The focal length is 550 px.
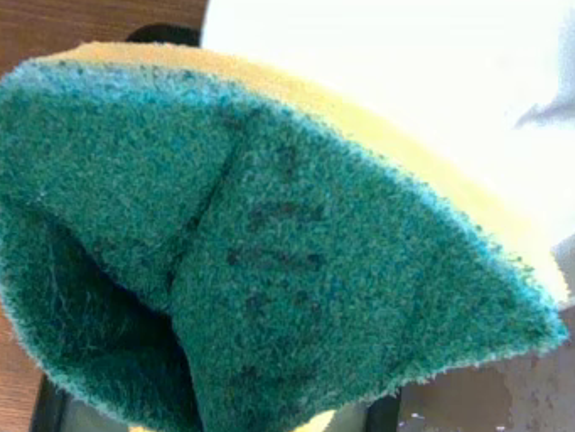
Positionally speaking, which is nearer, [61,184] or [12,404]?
[61,184]

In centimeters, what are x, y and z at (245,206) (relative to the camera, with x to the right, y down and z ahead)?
(-0.5, -0.1, 6.4)

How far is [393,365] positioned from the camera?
0.229ft

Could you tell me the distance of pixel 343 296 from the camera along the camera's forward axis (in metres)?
0.07

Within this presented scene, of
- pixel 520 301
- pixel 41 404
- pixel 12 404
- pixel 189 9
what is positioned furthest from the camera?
pixel 189 9

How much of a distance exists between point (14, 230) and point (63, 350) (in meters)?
0.02

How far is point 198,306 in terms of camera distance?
70 millimetres

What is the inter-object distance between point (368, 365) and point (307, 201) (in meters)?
0.02

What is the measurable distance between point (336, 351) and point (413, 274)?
0.01m

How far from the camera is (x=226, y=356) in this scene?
7.0cm

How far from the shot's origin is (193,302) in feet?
0.23

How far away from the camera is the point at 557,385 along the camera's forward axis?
1.115 feet

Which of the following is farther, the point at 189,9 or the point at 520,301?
the point at 189,9

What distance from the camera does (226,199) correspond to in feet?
0.21

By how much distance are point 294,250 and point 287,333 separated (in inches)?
0.46

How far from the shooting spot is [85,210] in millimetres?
66

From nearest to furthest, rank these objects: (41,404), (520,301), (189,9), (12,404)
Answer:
(520,301)
(41,404)
(12,404)
(189,9)

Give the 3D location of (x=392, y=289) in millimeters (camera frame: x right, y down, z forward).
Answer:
(12, 9, 66)

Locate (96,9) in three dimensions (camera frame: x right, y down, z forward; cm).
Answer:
(-12.6, -13.6, 35.8)

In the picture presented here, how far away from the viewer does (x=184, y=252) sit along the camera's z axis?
70 millimetres

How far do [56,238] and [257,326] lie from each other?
0.03m

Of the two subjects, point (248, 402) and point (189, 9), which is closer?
point (248, 402)
